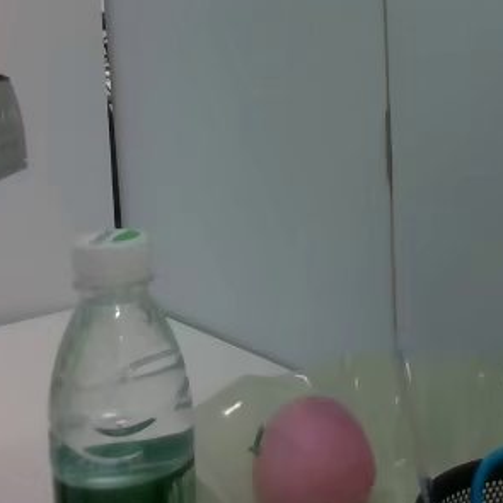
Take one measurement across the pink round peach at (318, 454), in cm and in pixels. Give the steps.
True size ~ 6.1 cm
Endpoints: (256, 454), (372, 454)
Apparent size = 372 - 256 = 116 px
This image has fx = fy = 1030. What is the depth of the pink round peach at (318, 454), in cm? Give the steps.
Depth = focal length * true size / apparent size = 1030 * 6.1 / 116 = 54.2 cm
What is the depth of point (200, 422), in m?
0.587
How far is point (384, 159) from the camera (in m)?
0.666
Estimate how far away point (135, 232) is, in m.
0.438
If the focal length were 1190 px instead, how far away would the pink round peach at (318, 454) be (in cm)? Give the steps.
Depth = focal length * true size / apparent size = 1190 * 6.1 / 116 = 62.6 cm
